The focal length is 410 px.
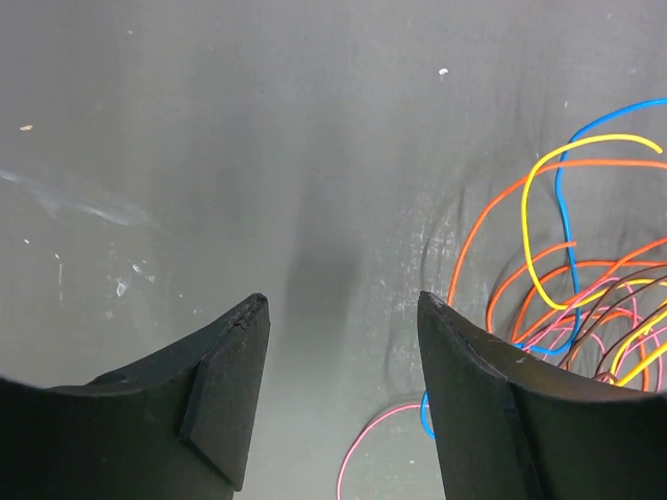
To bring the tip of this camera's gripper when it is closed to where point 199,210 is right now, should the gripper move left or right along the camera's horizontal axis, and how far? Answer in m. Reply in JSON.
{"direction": "left", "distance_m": 0.059}

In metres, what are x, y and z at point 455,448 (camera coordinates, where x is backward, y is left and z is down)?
(-0.096, -0.028, 0.047)

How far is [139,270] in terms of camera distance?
16.8cm

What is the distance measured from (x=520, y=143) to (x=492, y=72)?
3.5 centimetres

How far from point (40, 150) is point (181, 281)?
0.074m

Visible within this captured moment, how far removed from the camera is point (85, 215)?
162 millimetres

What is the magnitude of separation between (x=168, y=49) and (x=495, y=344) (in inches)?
6.30

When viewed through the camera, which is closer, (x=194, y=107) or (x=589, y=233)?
(x=194, y=107)

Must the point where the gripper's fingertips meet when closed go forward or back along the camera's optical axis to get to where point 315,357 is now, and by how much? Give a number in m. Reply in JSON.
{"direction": "forward", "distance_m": 0.036}

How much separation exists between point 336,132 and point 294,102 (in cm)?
2.1

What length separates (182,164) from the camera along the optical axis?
0.166 metres

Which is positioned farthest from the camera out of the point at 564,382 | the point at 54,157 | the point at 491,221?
the point at 491,221

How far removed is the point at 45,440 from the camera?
44 millimetres

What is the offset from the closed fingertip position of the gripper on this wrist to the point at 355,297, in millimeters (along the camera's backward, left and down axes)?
(-36, -7, 2)

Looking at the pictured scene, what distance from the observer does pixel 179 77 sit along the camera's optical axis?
16.2cm

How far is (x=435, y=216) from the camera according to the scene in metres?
0.187

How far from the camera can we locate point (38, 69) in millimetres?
154

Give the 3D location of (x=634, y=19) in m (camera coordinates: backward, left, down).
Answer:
(-0.192, -0.140, -0.110)

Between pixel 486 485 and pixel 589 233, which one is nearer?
pixel 486 485

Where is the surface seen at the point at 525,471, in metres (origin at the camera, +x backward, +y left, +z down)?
(-0.063, -0.029, 0.035)

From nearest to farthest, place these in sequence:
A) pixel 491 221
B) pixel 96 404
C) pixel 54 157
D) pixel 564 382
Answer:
pixel 96 404
pixel 564 382
pixel 54 157
pixel 491 221

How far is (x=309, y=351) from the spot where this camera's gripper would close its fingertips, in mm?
46

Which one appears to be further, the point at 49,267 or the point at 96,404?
the point at 49,267

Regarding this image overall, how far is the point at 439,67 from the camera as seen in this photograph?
0.587ft

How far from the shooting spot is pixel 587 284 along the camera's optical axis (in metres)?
0.204

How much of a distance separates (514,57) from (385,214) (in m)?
0.093

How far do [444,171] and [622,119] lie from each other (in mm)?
96
